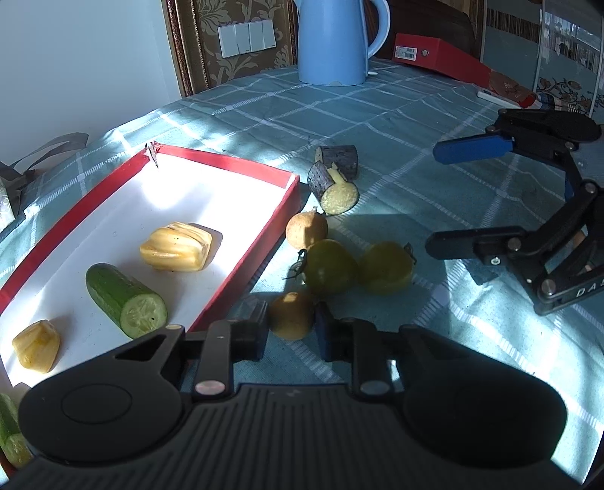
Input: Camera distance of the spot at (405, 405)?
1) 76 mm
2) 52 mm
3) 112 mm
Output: 2
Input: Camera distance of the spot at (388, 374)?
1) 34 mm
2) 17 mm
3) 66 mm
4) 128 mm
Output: 3
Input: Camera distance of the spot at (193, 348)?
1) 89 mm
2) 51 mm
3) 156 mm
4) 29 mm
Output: 1
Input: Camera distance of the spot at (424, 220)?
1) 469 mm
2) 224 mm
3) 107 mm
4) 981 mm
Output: 2
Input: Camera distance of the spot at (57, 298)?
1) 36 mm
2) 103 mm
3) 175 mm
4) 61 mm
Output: 3
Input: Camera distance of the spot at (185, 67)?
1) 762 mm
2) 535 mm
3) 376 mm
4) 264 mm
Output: 2
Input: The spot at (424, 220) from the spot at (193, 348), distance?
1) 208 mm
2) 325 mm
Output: 1
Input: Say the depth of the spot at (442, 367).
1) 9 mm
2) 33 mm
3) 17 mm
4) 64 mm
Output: 4
